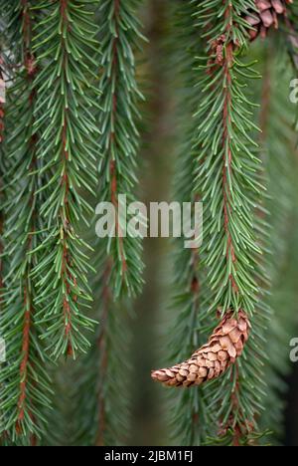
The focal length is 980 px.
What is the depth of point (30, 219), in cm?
74.9
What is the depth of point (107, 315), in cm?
93.5
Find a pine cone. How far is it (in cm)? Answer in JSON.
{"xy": [210, 354], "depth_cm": 69.5}
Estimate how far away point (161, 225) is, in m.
0.85
